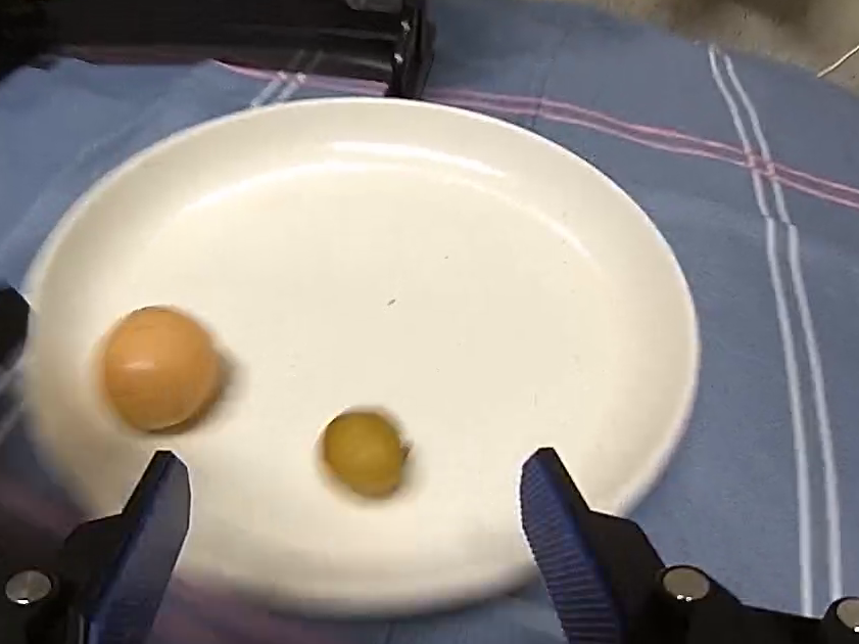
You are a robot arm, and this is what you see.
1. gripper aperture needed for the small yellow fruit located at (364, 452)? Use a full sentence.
For the small yellow fruit located at (364, 452), the width is 2.6cm.
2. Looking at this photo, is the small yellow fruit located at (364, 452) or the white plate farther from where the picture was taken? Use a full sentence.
Given the small yellow fruit located at (364, 452) and the white plate, the farther one from the lens is the white plate.
